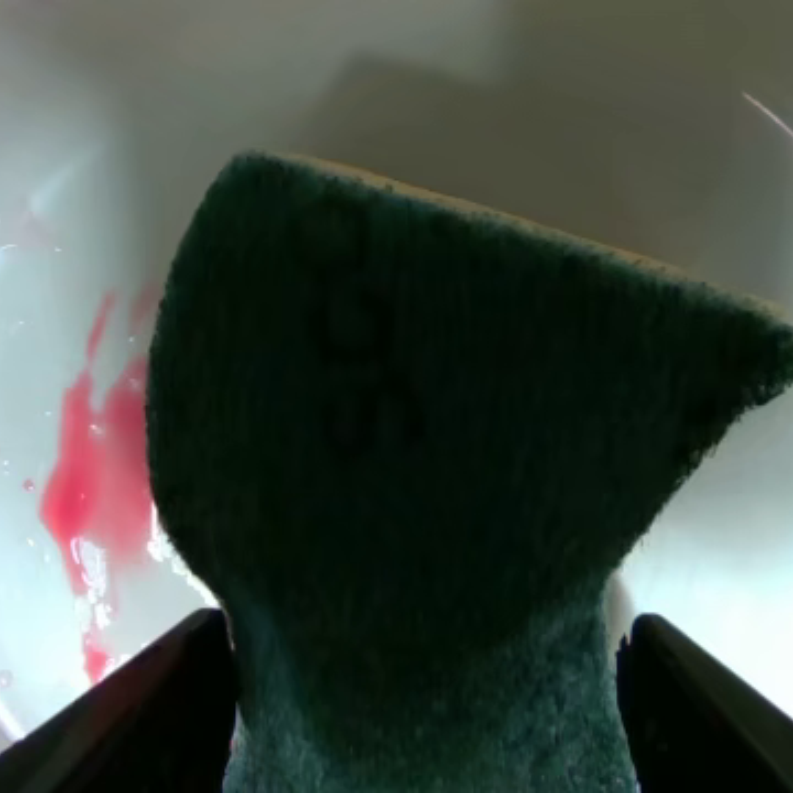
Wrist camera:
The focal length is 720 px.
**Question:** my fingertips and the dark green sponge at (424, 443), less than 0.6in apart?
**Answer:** No

